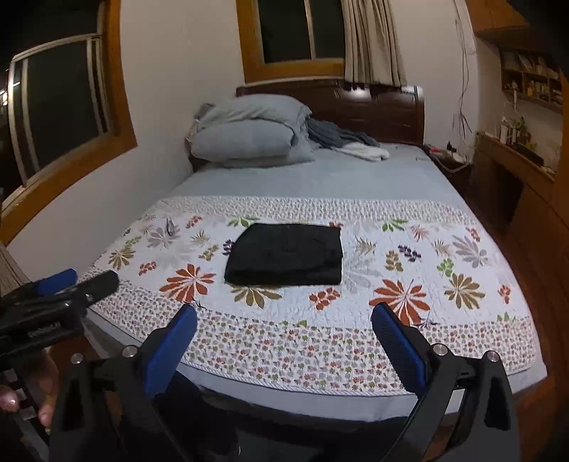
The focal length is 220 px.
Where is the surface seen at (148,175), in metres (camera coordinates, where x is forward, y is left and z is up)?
(1.537, 1.144, 0.561)

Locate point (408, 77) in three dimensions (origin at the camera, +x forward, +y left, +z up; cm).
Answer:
(133.8, -117.3, 152.9)

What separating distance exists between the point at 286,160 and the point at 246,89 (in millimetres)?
1169

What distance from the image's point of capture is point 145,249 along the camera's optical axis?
0.753 metres

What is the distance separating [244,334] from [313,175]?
97.5 centimetres

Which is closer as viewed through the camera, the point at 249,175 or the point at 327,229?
the point at 327,229

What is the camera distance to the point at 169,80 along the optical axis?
4.616 feet

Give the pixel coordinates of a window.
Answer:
[60,103]

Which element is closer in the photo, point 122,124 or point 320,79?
point 122,124

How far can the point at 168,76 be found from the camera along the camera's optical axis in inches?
54.53

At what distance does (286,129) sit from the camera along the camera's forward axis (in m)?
1.190

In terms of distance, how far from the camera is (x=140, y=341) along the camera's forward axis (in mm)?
446

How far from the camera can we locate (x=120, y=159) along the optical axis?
3.934ft

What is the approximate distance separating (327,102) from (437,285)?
184.1 cm

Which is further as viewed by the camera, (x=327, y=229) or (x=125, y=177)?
(x=125, y=177)

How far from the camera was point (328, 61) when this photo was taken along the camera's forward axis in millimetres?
1524

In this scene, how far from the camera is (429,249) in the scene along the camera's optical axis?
614 mm

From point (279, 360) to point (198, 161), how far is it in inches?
84.30
